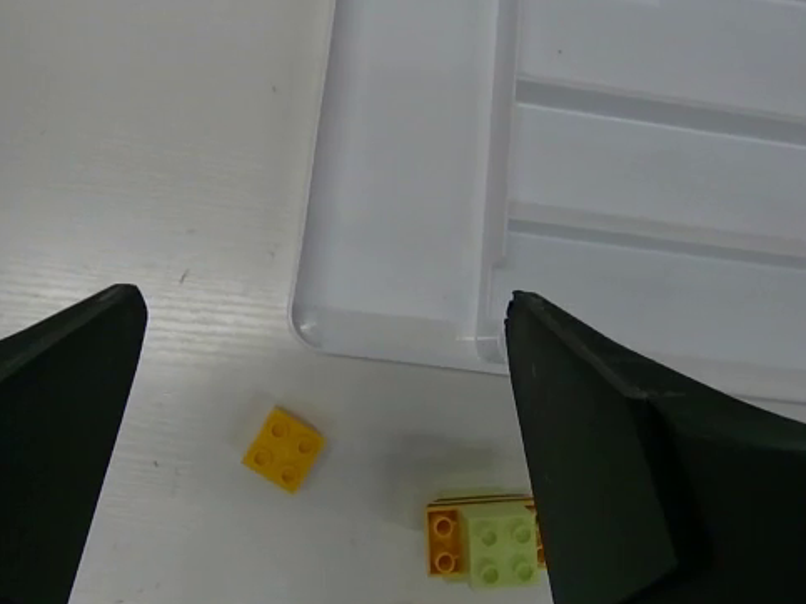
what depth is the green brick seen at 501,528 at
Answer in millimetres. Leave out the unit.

298

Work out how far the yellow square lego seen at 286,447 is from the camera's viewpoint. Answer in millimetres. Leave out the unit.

333

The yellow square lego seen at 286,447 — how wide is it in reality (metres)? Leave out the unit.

0.031

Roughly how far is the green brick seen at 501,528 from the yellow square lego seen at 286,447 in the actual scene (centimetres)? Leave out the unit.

11.0

